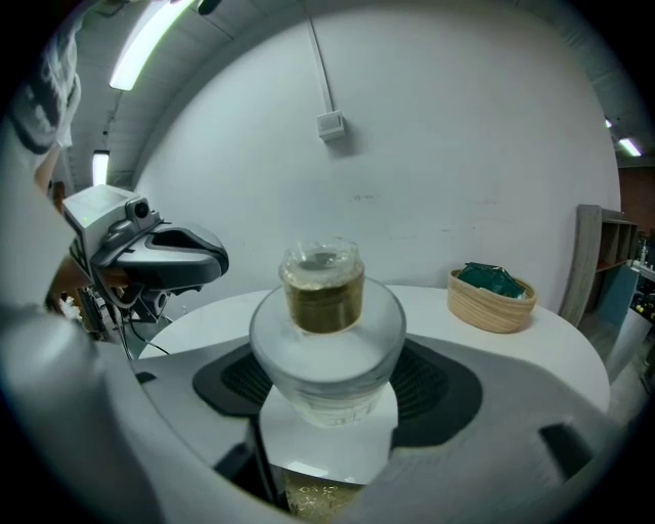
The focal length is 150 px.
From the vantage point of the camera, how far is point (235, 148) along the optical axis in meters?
0.59

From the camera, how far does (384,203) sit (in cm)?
47.8

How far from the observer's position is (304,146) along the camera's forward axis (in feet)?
1.65

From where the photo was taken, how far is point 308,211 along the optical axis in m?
0.57

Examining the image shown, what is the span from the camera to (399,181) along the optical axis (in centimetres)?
44.4

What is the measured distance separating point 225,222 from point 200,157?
502 mm

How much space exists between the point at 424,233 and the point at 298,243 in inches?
18.36

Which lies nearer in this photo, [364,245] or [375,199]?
[375,199]

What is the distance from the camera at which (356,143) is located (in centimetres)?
44.9

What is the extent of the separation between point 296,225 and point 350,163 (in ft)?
1.01

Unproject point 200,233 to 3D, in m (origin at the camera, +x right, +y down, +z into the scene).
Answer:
(-0.135, -0.026, 0.134)

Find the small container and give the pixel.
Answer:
(325,307)

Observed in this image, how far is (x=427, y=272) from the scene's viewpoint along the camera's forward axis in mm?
487

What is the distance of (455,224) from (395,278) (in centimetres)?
28.0

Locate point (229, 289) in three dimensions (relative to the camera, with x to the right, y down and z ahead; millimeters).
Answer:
(-609, 189, 854)

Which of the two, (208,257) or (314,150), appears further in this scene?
(314,150)

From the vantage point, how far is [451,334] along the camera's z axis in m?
0.26

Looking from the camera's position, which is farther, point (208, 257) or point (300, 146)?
point (300, 146)
